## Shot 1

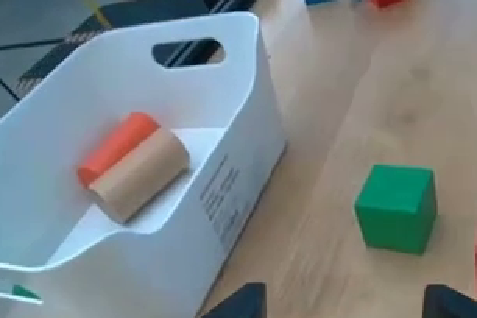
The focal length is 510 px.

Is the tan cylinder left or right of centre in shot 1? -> left
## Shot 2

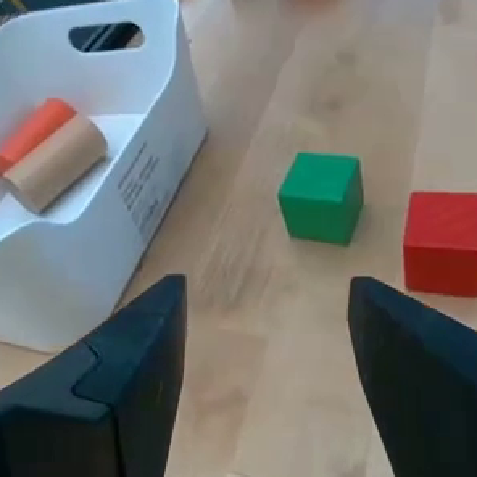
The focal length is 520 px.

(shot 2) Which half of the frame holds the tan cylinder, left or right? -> left
